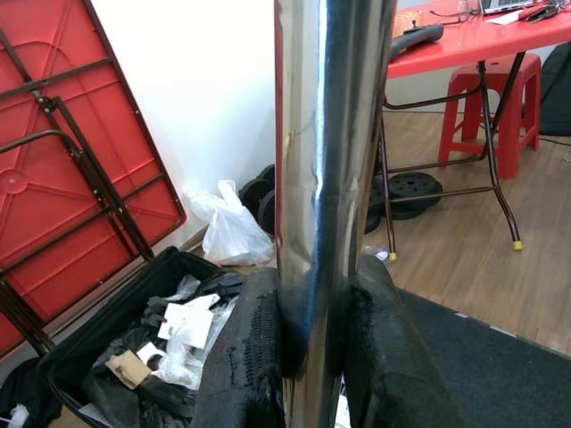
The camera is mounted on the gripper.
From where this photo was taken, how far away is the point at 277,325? Roughly 75 mm.
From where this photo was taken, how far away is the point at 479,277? Roughly 1154 mm.
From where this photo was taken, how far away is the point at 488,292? Roughly 1101 mm.
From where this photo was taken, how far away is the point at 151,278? Roughly 1021 mm.
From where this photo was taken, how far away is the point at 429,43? Roughly 857 mm.
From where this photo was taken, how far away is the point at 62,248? Roughly 1063 mm.
